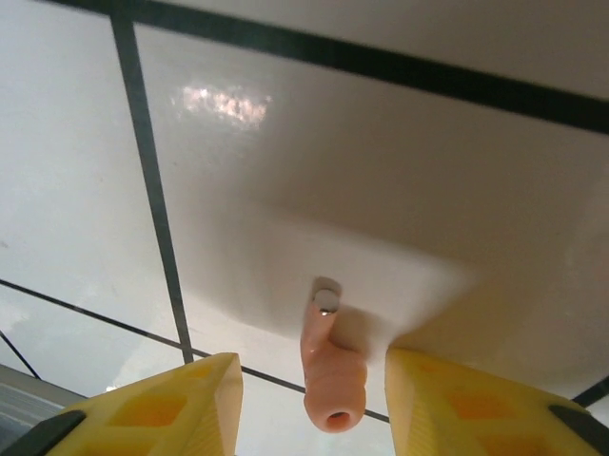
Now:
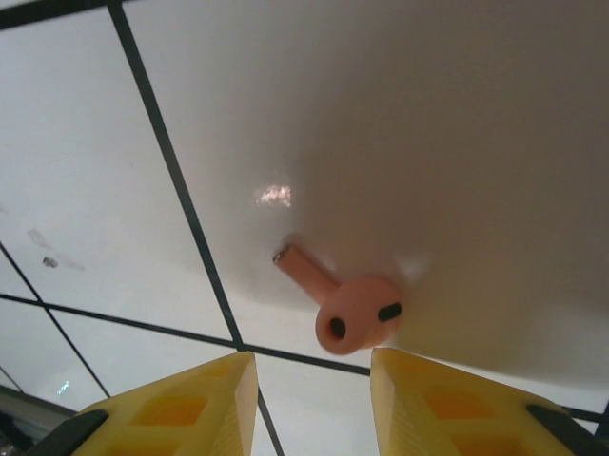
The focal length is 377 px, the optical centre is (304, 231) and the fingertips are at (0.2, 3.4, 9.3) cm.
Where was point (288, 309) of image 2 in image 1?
[242, 321]
